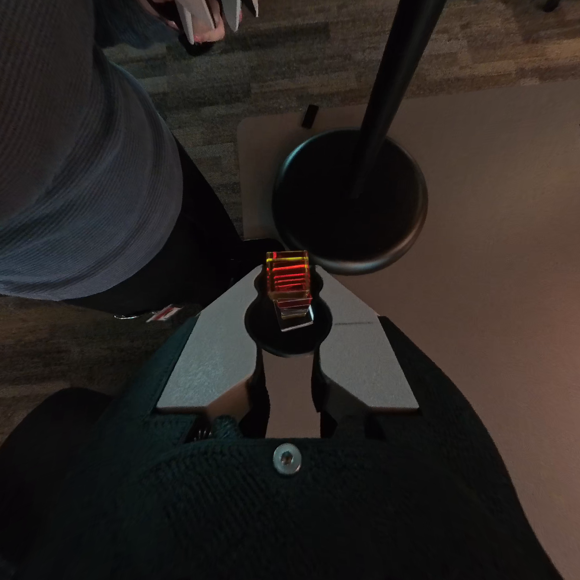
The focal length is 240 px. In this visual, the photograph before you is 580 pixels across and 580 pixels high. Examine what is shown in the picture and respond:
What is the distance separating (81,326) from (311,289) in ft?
5.071

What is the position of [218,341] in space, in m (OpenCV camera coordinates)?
(-0.025, 0.018, 0.084)

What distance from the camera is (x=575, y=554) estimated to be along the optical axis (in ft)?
1.025

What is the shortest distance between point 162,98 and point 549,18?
2.314 metres

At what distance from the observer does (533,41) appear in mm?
1406

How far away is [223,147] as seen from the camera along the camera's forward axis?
54.00 inches

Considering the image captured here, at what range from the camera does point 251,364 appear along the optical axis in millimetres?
76

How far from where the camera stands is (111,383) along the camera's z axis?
1183mm

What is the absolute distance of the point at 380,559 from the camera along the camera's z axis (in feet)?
0.125

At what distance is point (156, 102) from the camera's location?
1434 mm

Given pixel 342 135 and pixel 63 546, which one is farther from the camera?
pixel 342 135

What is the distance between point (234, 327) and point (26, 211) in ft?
0.891

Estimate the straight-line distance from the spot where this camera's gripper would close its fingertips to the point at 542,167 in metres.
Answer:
0.515

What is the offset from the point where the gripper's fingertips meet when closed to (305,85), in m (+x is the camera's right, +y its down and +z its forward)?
(0.089, -1.181, 1.264)

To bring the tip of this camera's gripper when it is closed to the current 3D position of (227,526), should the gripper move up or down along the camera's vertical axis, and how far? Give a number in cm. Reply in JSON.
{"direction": "down", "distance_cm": 5.4}

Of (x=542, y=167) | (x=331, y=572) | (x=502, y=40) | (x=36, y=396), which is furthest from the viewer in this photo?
(x=502, y=40)

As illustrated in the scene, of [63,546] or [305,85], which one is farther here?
[305,85]

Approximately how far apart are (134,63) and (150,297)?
6.101 feet

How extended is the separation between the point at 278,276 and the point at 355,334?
62 mm

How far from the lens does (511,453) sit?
13.15 inches

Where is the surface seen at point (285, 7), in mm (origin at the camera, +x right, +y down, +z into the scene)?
(-29, -1757, 1511)

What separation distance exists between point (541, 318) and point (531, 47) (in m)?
2.042

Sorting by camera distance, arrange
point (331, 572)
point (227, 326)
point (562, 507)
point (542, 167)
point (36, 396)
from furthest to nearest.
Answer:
point (36, 396) > point (542, 167) > point (562, 507) > point (227, 326) > point (331, 572)

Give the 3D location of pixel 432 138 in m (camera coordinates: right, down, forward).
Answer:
(0.243, -0.258, 0.414)

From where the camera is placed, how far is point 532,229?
1.256 feet

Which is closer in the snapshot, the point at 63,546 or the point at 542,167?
the point at 63,546

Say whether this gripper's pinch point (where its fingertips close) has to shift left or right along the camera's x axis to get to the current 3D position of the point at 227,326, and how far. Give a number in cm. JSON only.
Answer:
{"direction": "left", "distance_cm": 2.3}
